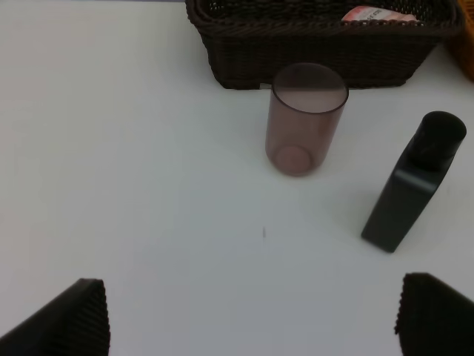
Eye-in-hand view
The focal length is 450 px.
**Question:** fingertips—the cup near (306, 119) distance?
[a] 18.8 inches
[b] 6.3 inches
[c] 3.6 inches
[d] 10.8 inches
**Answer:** [d]

